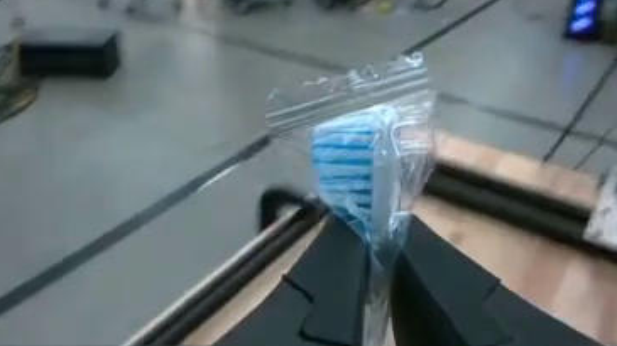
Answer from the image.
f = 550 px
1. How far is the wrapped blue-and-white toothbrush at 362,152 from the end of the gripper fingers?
approximately 20 millimetres
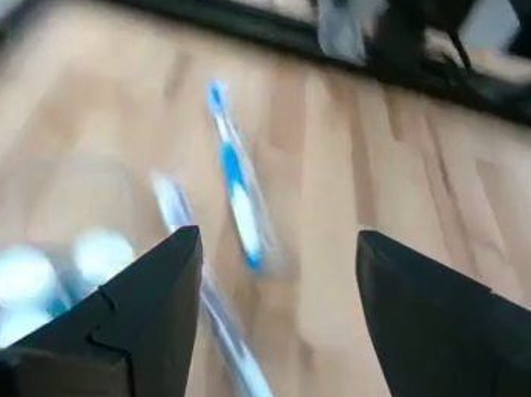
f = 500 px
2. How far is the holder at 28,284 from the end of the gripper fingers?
approximately 112 millimetres
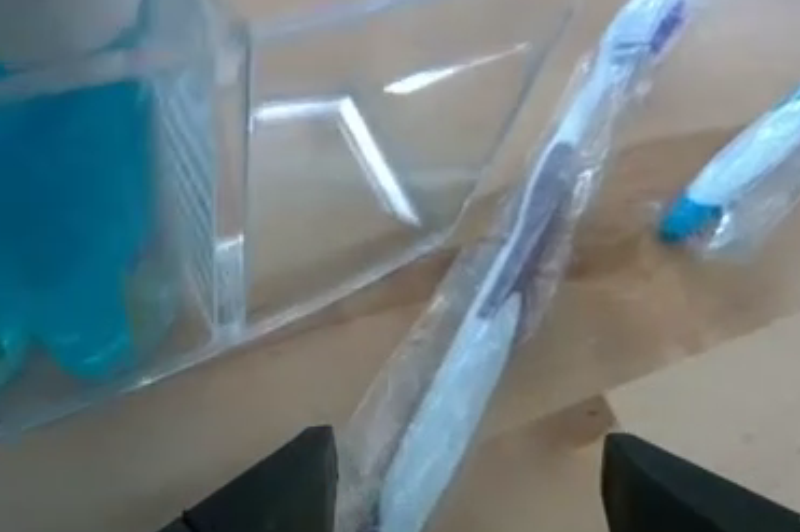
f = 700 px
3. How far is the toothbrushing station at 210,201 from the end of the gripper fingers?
approximately 82 millimetres
